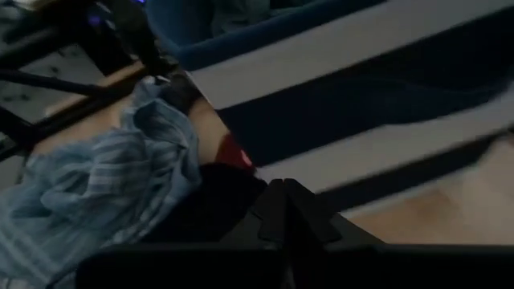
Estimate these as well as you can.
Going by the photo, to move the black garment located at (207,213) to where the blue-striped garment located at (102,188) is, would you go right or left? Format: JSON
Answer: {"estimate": "left"}
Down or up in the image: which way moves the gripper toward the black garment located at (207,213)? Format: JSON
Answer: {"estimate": "down"}
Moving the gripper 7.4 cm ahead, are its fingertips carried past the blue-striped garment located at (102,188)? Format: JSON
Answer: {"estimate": false}
